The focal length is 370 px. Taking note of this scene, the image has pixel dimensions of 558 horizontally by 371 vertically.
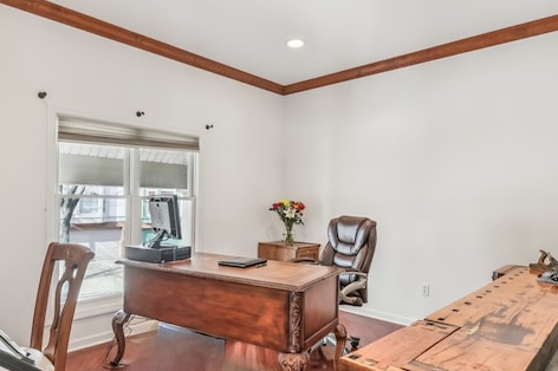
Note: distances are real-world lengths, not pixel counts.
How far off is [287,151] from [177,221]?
2.51 metres

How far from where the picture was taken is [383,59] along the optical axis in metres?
3.94

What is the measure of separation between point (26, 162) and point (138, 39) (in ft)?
4.75

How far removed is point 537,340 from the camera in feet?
3.55

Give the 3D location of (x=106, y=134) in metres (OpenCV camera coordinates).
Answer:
(-1.48, -0.44, 3.09)

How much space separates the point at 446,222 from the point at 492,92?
1208 millimetres

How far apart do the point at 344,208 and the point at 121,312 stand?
2.62m

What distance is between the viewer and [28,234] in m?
2.61

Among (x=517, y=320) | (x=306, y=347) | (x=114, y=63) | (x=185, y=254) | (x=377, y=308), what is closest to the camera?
(x=517, y=320)

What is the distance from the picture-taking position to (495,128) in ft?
11.1

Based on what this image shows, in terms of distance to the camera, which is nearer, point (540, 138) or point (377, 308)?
point (540, 138)

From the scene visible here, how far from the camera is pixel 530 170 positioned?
3217mm

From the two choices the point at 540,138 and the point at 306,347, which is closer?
the point at 306,347

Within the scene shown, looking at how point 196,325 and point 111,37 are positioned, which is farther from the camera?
point 111,37

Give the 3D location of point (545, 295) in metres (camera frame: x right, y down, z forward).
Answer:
(1.17, 0.49, 1.71)

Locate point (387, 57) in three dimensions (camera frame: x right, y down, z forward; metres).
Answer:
(1.07, -1.29, 3.88)

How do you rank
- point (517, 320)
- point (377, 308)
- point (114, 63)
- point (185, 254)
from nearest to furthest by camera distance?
point (517, 320) < point (185, 254) < point (114, 63) < point (377, 308)

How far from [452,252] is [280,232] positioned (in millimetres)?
2019

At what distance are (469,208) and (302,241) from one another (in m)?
1.91

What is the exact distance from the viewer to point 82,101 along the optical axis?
293 cm

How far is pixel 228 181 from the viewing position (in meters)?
4.18

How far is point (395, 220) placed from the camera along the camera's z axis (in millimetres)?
3923

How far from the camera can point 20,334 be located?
2.53 meters
